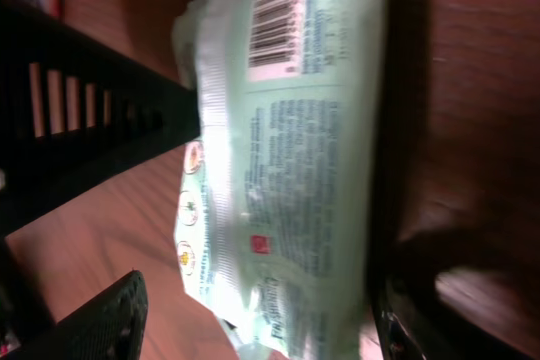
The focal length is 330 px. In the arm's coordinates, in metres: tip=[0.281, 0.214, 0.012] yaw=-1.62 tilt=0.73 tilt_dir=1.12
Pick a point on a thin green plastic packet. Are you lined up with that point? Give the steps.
Thin green plastic packet: at (271, 253)
Going straight down, the gripper lands at: (253, 297)
Offset right in the picture ≈ 0.008 m
Offset up in the picture ≈ 0.016 m
Picture right, in the arm's axes = (cos(yaw), sin(yaw)) = (cos(-1.62), sin(-1.62)) = (-0.049, -0.999)
Picture up, in the arm's axes = (-sin(yaw), cos(yaw)) = (0.999, -0.049)
Move = offset right * picture right + offset up * picture up = 0.008 * (-0.049, -0.999) + 0.016 * (0.999, -0.049) = (0.016, -0.009) m
Target = tip + move = (0.281, 0.214) + (0.016, -0.009) = (0.297, 0.205) m
Length of the move = sqrt(0.016^2 + (-0.009)^2) = 0.018 m
Lined up (within 0.02 m)? 0.018 < 0.02, so yes
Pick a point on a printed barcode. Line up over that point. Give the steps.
Printed barcode: at (284, 16)
Going straight down, the gripper lands at: (253, 297)
Offset right in the picture ≈ 0.010 m
Offset up in the picture ≈ 0.075 m
Picture right, in the arm's axes = (cos(yaw), sin(yaw)) = (cos(-1.62), sin(-1.62)) = (-0.049, -0.999)
Picture up, in the arm's axes = (-sin(yaw), cos(yaw)) = (0.999, -0.049)
Move = offset right * picture right + offset up * picture up = 0.010 * (-0.049, -0.999) + 0.075 * (0.999, -0.049) = (0.074, -0.014) m
Target = tip + move = (0.281, 0.214) + (0.074, -0.014) = (0.355, 0.200) m
Length of the move = sqrt(0.074^2 + (-0.014)^2) = 0.075 m
Lined up before the move (within 0.02 m)? 0.075 >= 0.02, so no
